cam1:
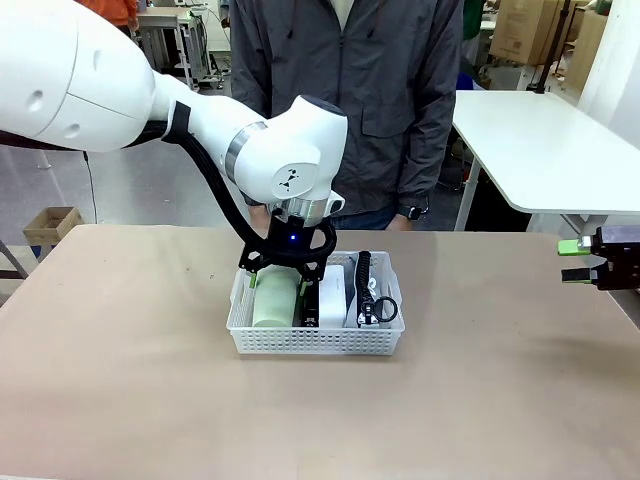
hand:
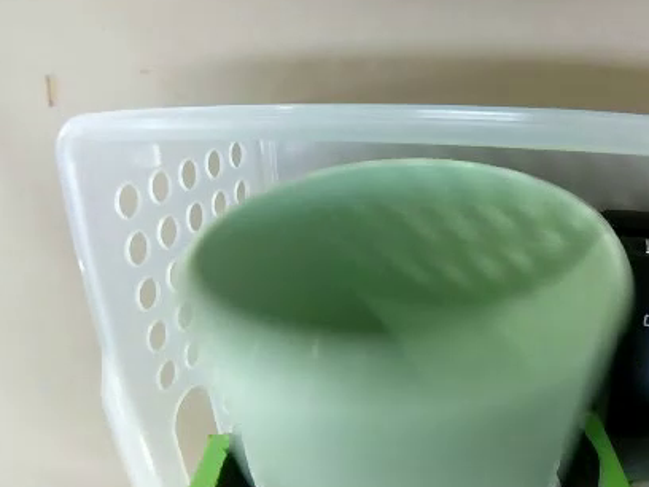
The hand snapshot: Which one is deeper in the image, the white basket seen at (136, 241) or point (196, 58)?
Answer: point (196, 58)
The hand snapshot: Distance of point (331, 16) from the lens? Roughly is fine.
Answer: roughly 16 centimeters
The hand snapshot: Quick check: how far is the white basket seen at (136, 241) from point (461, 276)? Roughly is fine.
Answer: roughly 8 centimeters
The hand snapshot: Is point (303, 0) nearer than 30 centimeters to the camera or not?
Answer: yes
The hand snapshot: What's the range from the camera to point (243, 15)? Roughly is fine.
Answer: roughly 17 centimeters
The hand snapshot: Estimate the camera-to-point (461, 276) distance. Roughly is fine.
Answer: roughly 12 centimeters
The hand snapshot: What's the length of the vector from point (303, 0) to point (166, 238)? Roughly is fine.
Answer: roughly 8 centimeters
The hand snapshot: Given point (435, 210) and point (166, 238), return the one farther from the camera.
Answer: point (166, 238)
